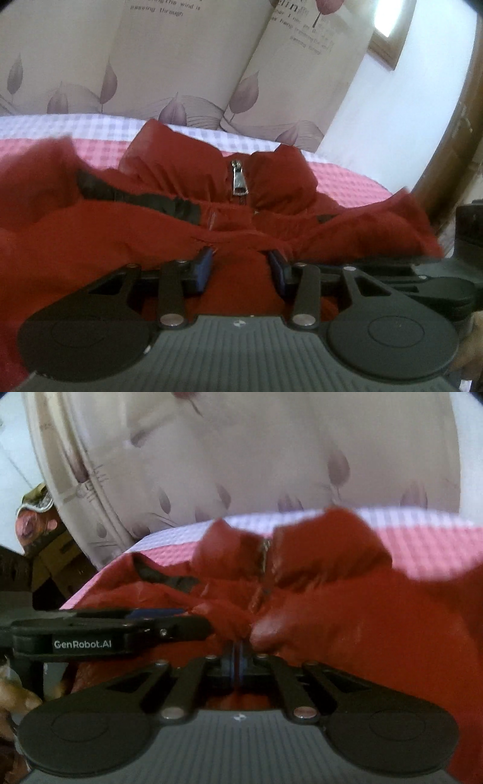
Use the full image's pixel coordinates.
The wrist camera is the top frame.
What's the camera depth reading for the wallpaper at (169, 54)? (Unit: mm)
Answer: 312
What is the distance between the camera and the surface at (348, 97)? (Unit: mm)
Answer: 461
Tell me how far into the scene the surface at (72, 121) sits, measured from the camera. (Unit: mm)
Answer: 313
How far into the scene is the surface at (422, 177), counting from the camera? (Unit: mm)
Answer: 736
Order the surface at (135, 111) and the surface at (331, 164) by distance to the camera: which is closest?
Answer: surface at (135, 111)
